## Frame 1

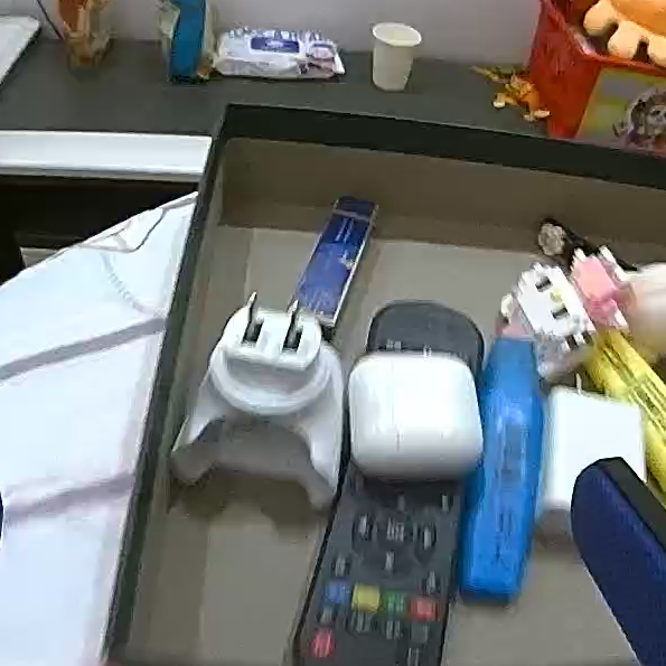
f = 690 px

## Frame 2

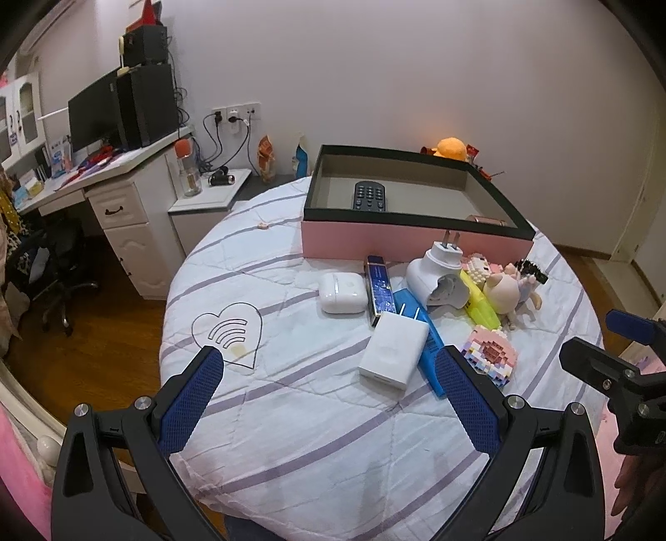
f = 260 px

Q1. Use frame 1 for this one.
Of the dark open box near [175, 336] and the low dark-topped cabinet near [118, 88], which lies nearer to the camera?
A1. dark open box

